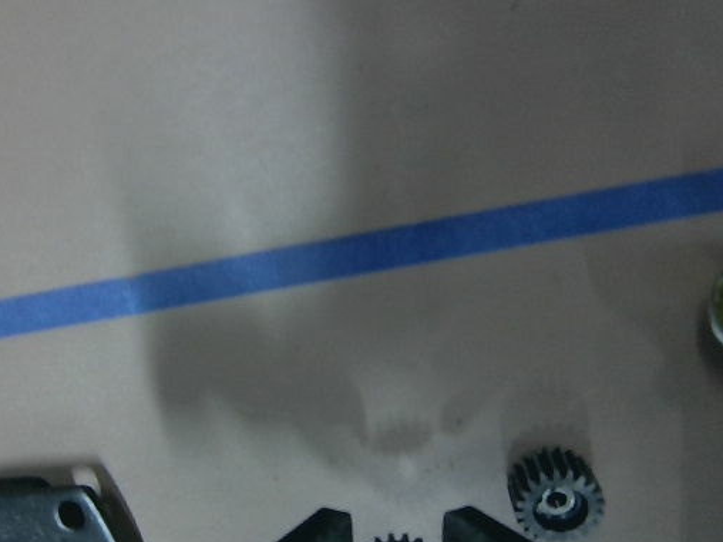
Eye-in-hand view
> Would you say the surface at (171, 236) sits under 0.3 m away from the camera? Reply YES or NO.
YES
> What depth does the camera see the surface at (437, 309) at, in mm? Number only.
157
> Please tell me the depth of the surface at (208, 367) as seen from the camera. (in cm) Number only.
16.3
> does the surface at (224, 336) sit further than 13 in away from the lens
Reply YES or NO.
NO
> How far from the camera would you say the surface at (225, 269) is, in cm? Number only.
15.5
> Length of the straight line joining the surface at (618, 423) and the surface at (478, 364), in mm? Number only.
38
